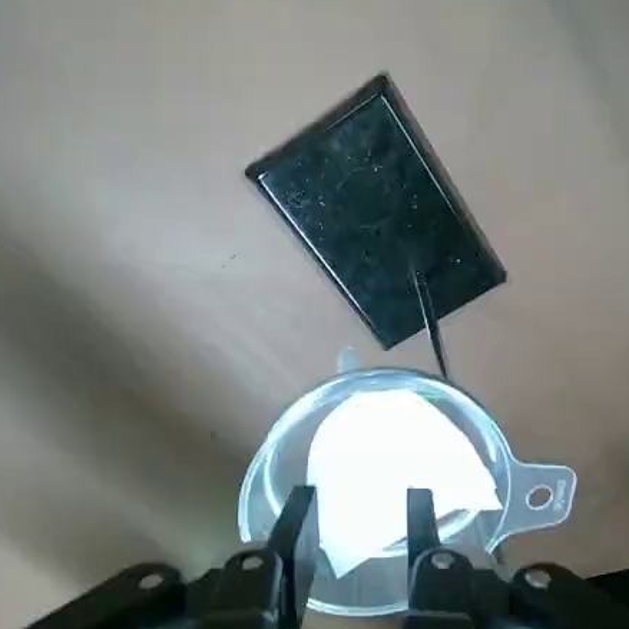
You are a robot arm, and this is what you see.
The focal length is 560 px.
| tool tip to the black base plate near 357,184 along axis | 12.2 inches |
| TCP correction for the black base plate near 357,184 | left: 0.9 inches, then up: 5.1 inches |
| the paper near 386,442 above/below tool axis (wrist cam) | up: 0.6 inches |
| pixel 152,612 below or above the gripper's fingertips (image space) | below |
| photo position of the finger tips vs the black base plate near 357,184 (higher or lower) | lower |
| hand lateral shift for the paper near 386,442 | right: 0.2 inches |
